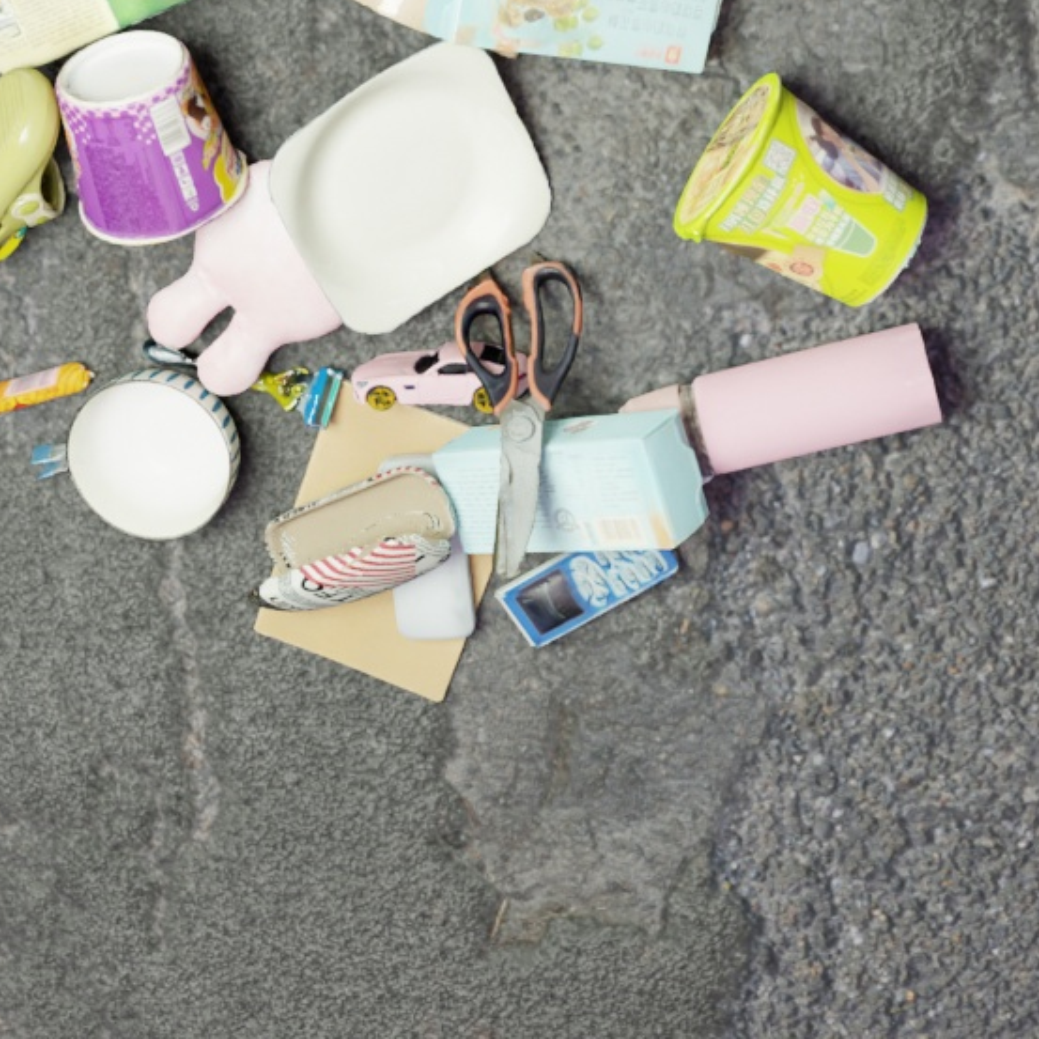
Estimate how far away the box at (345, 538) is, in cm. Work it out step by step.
Opposite edges: (257, 587), (452, 508)
True size across the line of sight ≈ 14.2 cm
Apparent size = sqrt((452 - 257)^2 + (587 - 508)^2) = 210 px
Focal length ≈ 1720 px
Depth = focal length * true size / apparent size = 1720 * 14.2 / 210 = 116.3 cm
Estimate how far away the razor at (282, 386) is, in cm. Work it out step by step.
Opposite edges: (141, 353), (343, 382)
True size across the line of sight ≈ 14.0 cm
Apparent size = sqrt((343 - 141)^2 + (382 - 353)^2) = 204 px
Depth = focal length * true size / apparent size = 1720 * 14.0 / 204 = 118.0 cm
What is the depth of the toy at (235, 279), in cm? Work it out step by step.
Opposite edges: (277, 158), (223, 396)
True size across the line of sight ≈ 16.1 cm
Apparent size = sqrt((277 - 223)^2 + (396 - 158)^2) = 244 px
Depth = focal length * true size / apparent size = 1720 * 16.1 / 244 = 113.5 cm
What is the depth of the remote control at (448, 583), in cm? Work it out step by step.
Opposite edges: (420, 453), (437, 640)
True size across the line of sight ≈ 13.0 cm
Apparent size = sqrt((437 - 420)^2 + (640 - 453)^2) = 188 px
Depth = focal length * true size / apparent size = 1720 * 13.0 / 188 = 118.9 cm
